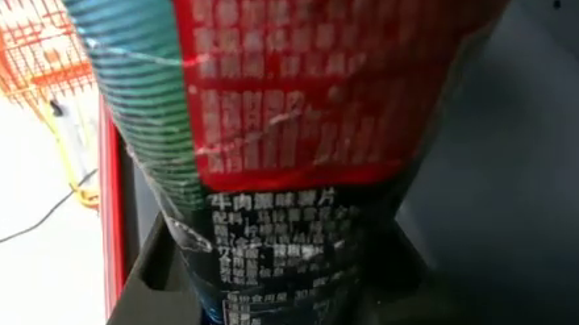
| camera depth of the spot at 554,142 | 261 mm |
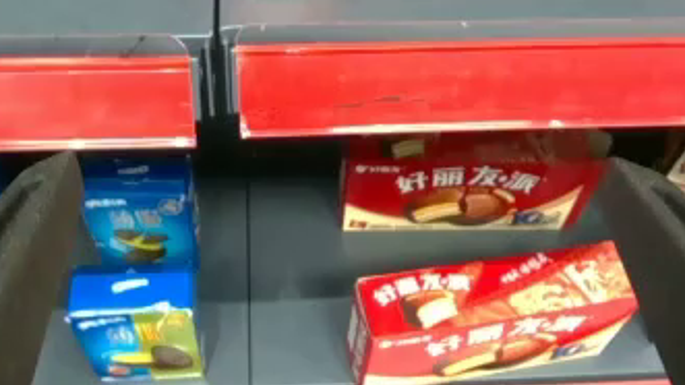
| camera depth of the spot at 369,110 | 303 mm |
